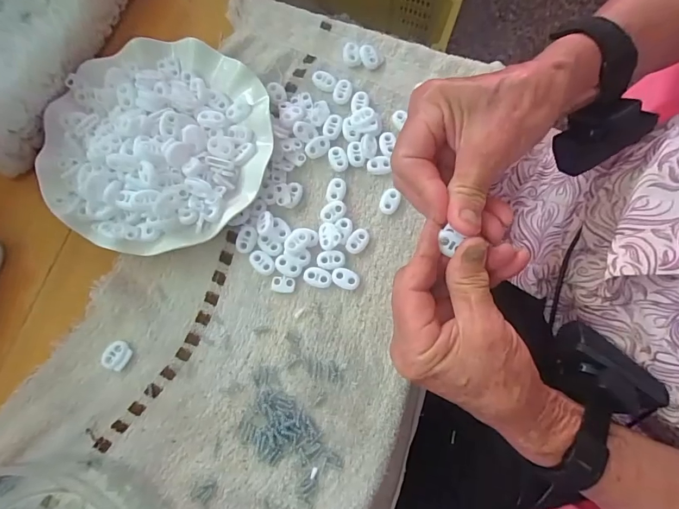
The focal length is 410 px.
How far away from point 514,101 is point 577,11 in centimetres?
99.1

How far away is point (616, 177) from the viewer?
323mm

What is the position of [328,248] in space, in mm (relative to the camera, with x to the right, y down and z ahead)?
(-8, -5, 331)

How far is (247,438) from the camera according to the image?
12.06 inches

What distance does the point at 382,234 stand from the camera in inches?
13.41

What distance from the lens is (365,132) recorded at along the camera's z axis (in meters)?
0.349

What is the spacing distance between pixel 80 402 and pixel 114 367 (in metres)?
0.036

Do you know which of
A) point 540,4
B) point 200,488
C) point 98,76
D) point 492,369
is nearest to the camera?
point 492,369

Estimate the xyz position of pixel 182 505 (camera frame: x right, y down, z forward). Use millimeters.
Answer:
(-113, 181, 296)

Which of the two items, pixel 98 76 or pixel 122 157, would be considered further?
pixel 98 76

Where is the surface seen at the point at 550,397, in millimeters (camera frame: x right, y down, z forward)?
(132, 89, 257)

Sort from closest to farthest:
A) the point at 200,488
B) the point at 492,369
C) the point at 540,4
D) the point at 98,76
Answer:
the point at 492,369
the point at 200,488
the point at 98,76
the point at 540,4

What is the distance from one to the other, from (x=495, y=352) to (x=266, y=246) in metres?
0.188

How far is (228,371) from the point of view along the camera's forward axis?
0.318 metres

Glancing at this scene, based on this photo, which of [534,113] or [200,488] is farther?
[200,488]

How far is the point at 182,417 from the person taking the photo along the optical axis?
31.1 cm

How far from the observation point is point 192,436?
1.011ft

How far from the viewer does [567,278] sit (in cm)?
33.2

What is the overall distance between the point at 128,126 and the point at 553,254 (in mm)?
360

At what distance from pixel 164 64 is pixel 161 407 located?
0.283m

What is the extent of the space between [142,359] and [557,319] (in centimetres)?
33.9

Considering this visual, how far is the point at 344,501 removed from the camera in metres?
0.298

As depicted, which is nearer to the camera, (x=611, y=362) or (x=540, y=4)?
(x=611, y=362)
